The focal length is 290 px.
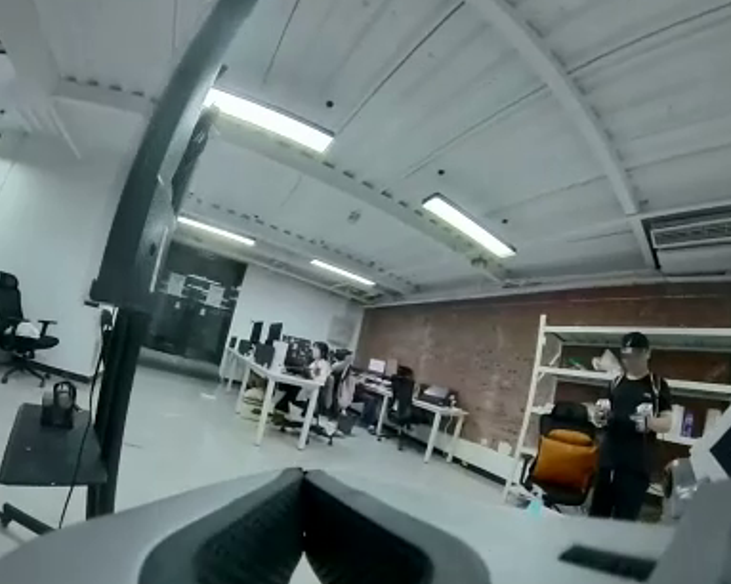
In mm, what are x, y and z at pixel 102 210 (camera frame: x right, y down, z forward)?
(-3056, -1108, 2537)

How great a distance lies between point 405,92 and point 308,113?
80.1 cm

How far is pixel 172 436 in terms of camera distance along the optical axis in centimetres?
196.0

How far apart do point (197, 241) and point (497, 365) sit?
17.497 feet

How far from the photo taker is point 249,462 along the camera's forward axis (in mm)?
2013

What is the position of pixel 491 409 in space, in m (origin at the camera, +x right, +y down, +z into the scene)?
(1.827, 1.588, 3.819)

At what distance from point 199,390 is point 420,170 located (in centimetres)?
443.3

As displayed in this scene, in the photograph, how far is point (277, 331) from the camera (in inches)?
125.72

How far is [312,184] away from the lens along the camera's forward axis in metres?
3.220

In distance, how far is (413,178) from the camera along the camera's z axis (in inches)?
113.21

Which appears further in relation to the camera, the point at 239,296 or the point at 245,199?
the point at 239,296

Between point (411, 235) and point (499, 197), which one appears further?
point (411, 235)

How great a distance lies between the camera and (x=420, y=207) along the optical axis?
130.98 inches

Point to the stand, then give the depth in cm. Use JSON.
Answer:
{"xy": [138, 233], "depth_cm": 16.3}

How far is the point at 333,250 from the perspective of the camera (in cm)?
506.9

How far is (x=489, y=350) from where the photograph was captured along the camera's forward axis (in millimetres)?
4184

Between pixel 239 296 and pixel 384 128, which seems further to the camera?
pixel 239 296

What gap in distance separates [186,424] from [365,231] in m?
3.402
